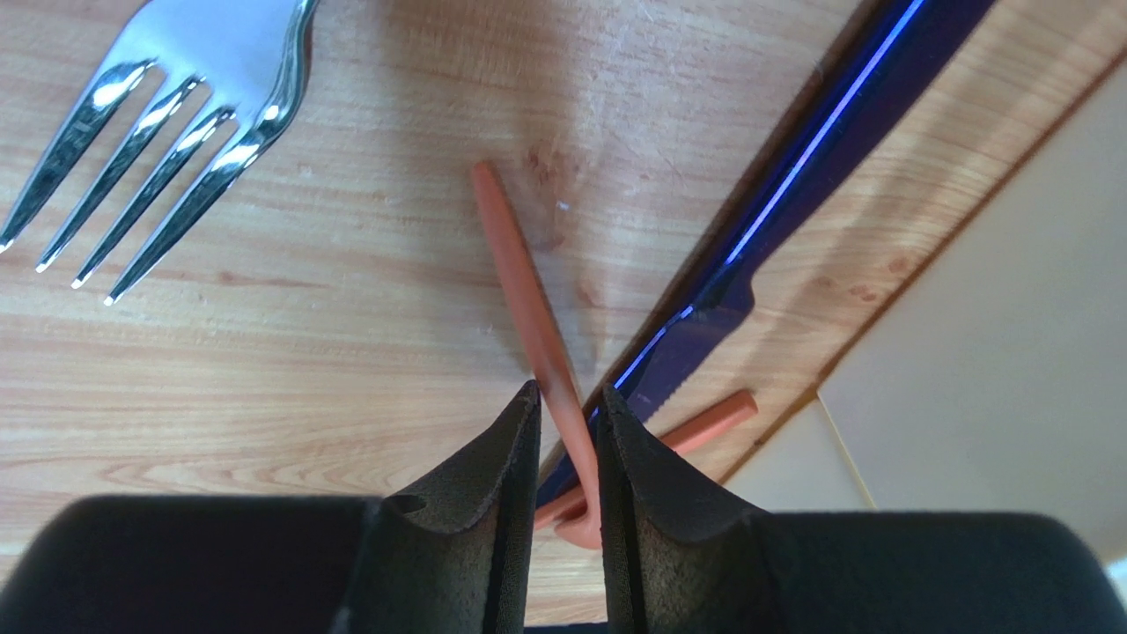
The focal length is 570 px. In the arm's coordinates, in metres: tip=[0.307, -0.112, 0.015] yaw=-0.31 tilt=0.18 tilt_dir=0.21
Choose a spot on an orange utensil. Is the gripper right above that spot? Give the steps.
Orange utensil: pixel (541, 340)
Where the gripper would land: (568, 395)
Gap right in the picture ≈ -0.007 m
Gap up in the picture ≈ 0.024 m
Picture right, in the arm's axes = (cos(yaw), sin(yaw)) = (cos(-0.31), sin(-0.31)) = (0.952, -0.305)
Picture up, in the arm's axes = (-sin(yaw), cos(yaw)) = (0.305, 0.952)
Move = gap right × picture right + gap up × picture up = -0.007 × (0.952, -0.305) + 0.024 × (0.305, 0.952) = (0.001, 0.025) m
New position = tip + move = (0.307, -0.112) + (0.001, 0.025) = (0.308, -0.087) m
Length of the move = √(0.001² + 0.025²) = 0.025 m
Lined up (within 0.02 m)? 0.025 ≥ 0.02, so no
